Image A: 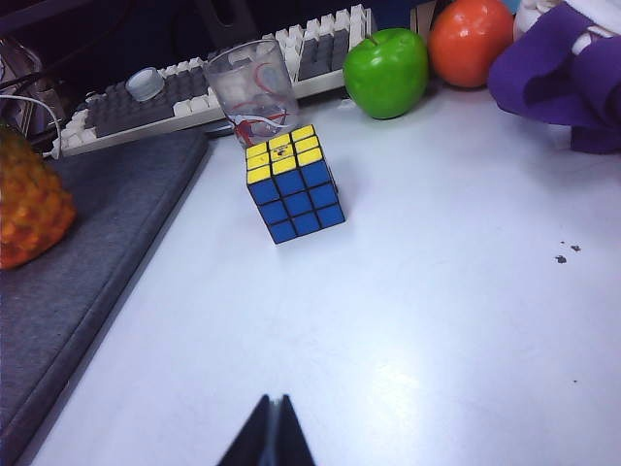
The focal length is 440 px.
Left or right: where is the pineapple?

left

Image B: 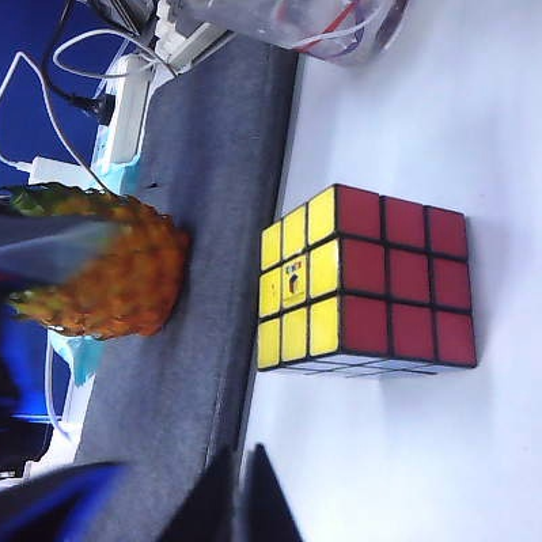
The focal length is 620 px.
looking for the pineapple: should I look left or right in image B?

left

